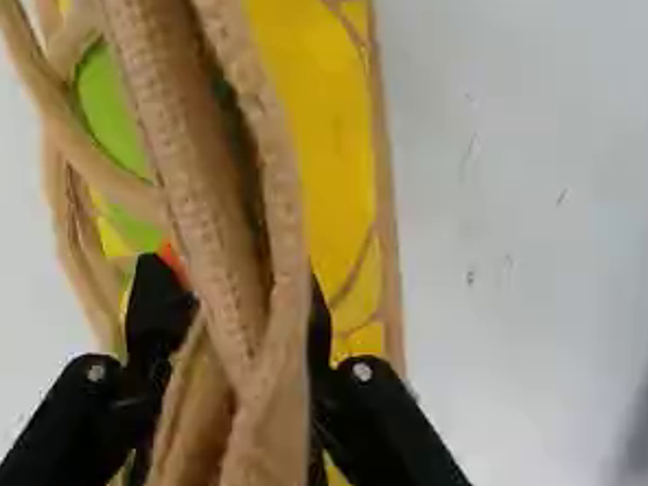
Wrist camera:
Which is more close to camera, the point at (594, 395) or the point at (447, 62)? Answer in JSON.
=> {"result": "point at (447, 62)"}
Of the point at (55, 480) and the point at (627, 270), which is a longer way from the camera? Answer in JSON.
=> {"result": "point at (627, 270)"}
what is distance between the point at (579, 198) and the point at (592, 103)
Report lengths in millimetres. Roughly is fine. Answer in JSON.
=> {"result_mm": 77}
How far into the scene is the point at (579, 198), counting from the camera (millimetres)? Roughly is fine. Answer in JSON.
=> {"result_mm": 471}
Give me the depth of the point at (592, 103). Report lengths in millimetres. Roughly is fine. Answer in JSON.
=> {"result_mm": 444}
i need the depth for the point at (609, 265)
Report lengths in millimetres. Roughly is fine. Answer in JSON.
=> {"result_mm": 495}
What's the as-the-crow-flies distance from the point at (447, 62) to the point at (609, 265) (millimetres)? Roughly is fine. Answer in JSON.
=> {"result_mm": 222}
